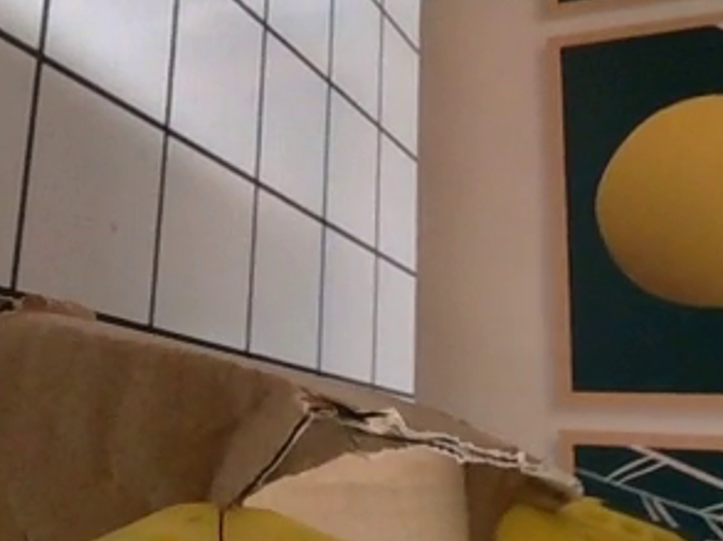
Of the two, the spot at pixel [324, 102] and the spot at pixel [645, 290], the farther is the spot at pixel [645, 290].
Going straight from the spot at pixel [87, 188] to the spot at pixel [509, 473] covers 21 cm.
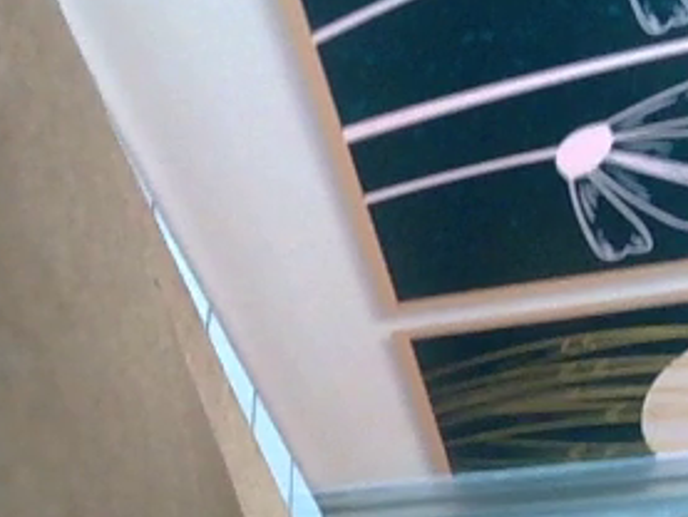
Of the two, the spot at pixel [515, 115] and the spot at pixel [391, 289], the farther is the spot at pixel [391, 289].
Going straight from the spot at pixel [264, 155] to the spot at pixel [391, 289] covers 15 cm.
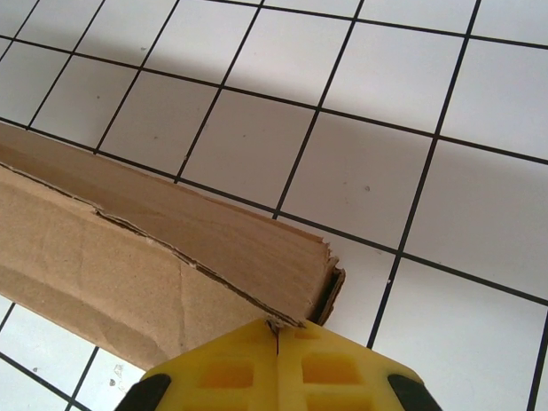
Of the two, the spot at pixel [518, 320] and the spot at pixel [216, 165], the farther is the spot at pixel [216, 165].
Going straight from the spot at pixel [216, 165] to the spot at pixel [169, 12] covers 20 cm.
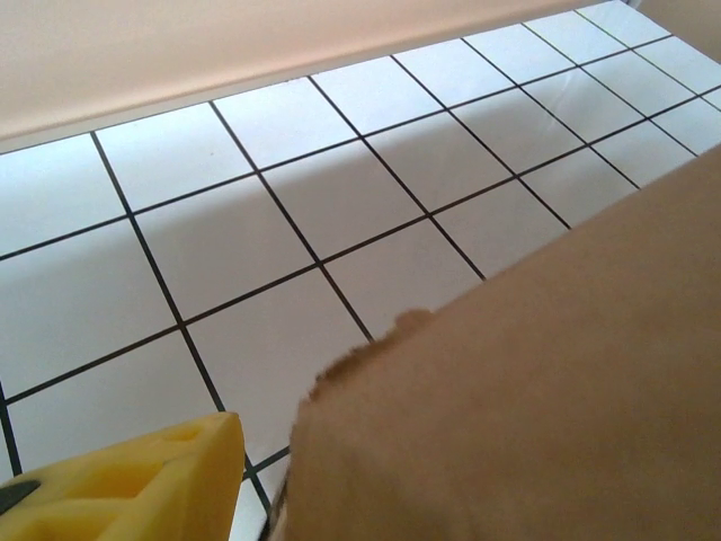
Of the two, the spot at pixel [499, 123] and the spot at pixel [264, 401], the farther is the spot at pixel [499, 123].
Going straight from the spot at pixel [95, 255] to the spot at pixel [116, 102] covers 16 cm.
